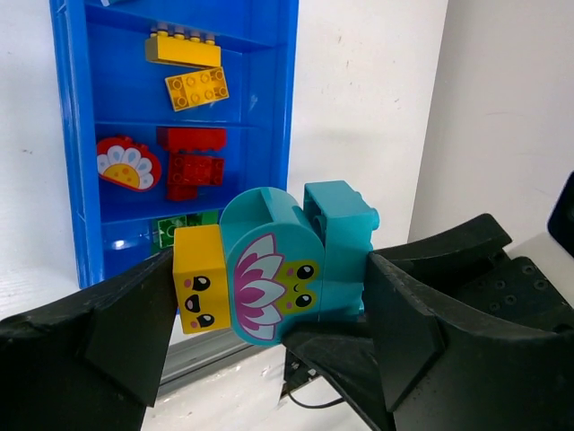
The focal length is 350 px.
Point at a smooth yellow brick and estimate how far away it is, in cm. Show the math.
Position in the image: (166, 49)
Edge pixels: (145, 45), (220, 53)
Apparent size = √((220 − 145)² + (53 − 45)²) = 75 px
Physical size ≈ 6.9 cm
Depth = focal length × physical size ÷ apparent size = 350 × 6.9 ÷ 75 = 32.2 cm
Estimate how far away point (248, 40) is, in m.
0.339
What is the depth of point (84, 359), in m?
0.075
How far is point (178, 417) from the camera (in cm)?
46.7
